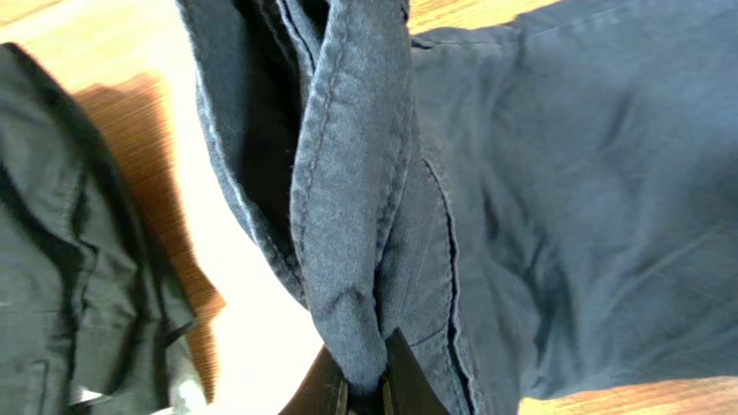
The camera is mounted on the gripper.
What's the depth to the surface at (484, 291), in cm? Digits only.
24.5
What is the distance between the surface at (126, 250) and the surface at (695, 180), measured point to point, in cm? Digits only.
38.8
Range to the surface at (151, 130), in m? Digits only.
0.307
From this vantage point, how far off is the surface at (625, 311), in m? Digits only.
0.245
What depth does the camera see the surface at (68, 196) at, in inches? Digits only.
9.5
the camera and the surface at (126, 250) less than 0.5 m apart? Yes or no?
Yes.
